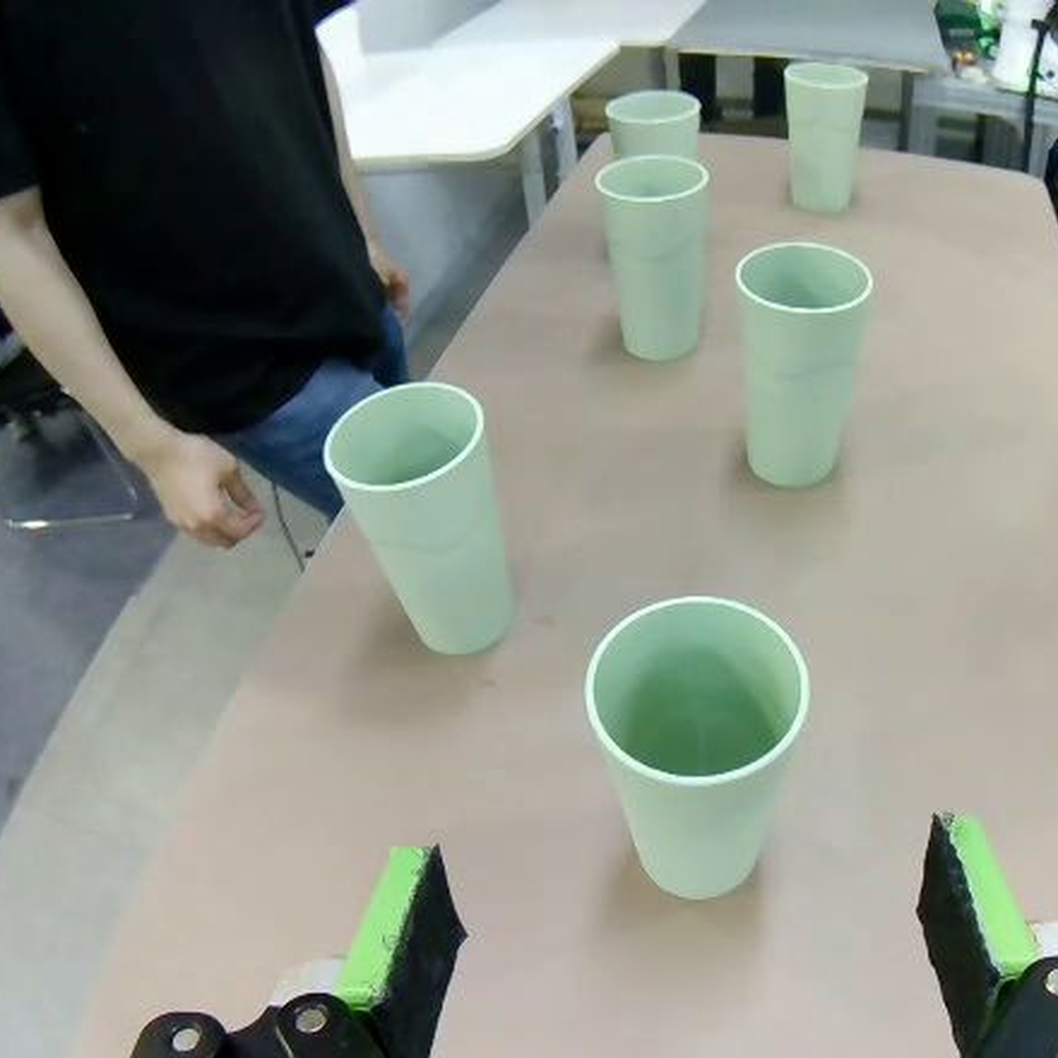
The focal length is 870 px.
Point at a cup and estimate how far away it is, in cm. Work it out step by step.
Position in the image: (436, 491)
Opposite edges: (360, 531), (496, 509)
Span in the image = √((496 − 360)² + (531 − 509)²) = 138 px
Actual span ≈ 7.6 cm
Distance from the camera = focal length × actual span / span in the image = 870 × 7.6 / 138 = 47.9 cm
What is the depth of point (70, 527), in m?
2.089
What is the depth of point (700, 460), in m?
0.661
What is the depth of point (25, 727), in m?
1.673
